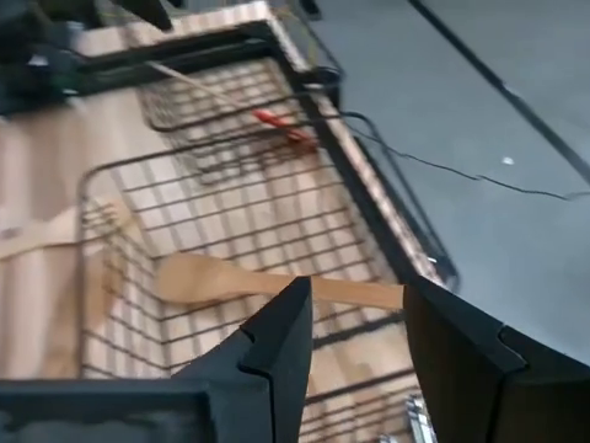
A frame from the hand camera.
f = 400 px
Work out how far the spot at [405, 51] is from the camera's viewpoint.
Options: 156.5 centimeters | 430.7 centimeters | 219.3 centimeters | 307.3 centimeters
219.3 centimeters
what depth is the spot at [202, 254] at
Options: 29.7 centimeters | 46.4 centimeters
46.4 centimeters
Depth to the spot at [259, 283], please.
Options: 61.9 centimeters | 39.3 centimeters | 24.9 centimeters
39.3 centimeters
22 centimeters — is the spot at [124, 225] closer than that to the camera?
Options: No | Yes
No
Please report the distance between the lens and the spot at [157, 187].
Options: 24.5 centimeters | 52.3 centimeters | 111.3 centimeters
52.3 centimeters
I need the actual distance from the spot at [124, 225] to the spot at [405, 51], not the on-screen one.
Options: 212.7 centimeters | 106.9 centimeters | 53.7 centimeters
212.7 centimeters
